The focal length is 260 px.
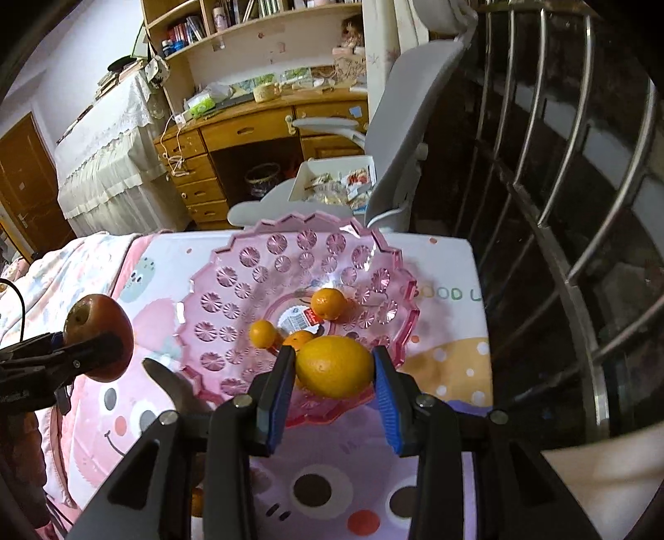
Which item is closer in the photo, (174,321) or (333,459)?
(333,459)

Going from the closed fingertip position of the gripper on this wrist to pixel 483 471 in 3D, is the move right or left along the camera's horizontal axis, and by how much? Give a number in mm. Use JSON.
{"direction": "right", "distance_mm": 42}

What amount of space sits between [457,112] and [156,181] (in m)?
1.561

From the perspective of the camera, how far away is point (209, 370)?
24.1 cm

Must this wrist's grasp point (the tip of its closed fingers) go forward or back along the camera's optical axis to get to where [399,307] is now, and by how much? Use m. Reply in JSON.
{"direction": "forward", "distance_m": 0.133}

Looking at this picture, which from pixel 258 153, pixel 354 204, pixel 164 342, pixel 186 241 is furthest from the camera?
pixel 258 153

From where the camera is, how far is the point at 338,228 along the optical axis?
1.107ft

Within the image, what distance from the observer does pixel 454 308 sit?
311 millimetres

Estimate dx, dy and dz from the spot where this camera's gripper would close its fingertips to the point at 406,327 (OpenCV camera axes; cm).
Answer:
(7.0, 0.3, 10.5)

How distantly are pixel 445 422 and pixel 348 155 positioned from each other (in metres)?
1.155

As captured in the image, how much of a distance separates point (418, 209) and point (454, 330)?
66.9 cm

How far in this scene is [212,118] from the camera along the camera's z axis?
0.920 m

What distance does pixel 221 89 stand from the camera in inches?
43.64

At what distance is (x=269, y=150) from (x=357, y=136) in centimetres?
89.6

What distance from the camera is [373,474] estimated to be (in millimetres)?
209

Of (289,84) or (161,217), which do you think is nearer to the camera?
(289,84)

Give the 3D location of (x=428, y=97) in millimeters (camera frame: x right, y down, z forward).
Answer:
(136, -267, 268)

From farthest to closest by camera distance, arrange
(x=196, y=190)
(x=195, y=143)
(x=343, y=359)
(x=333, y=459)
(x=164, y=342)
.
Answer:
(x=196, y=190) → (x=195, y=143) → (x=164, y=342) → (x=333, y=459) → (x=343, y=359)

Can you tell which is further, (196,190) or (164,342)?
(196,190)

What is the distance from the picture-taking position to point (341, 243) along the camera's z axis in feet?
1.109

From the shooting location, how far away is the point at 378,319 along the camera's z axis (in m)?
0.280

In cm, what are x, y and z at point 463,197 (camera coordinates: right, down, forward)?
(40.9, -27.8, 68.6)

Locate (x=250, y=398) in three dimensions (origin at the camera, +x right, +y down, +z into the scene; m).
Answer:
(-0.028, 0.038, 0.077)

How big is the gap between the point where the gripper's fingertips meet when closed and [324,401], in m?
0.103

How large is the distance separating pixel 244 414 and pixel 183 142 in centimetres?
141.5

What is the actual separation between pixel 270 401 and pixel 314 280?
284 mm

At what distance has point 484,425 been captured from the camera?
0.204 feet
